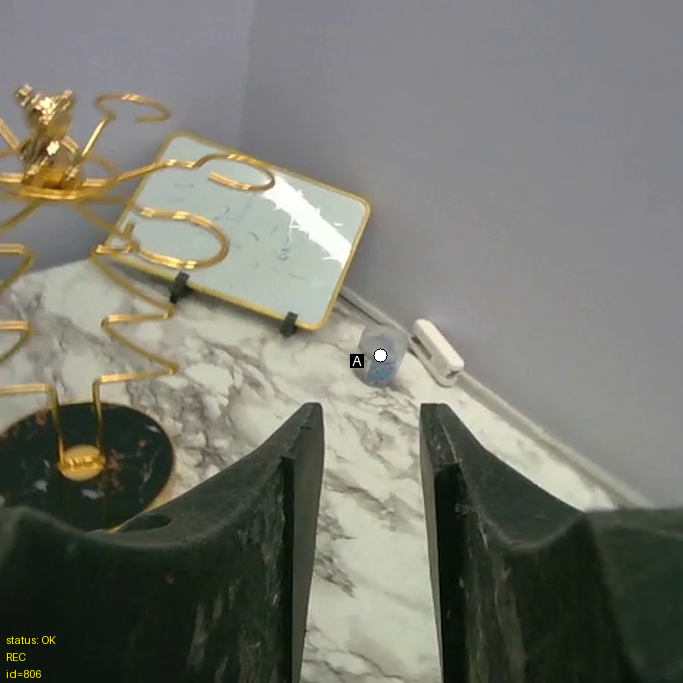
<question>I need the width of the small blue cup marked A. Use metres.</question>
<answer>approx. 0.054 m</answer>
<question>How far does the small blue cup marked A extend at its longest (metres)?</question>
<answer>approx. 0.077 m</answer>
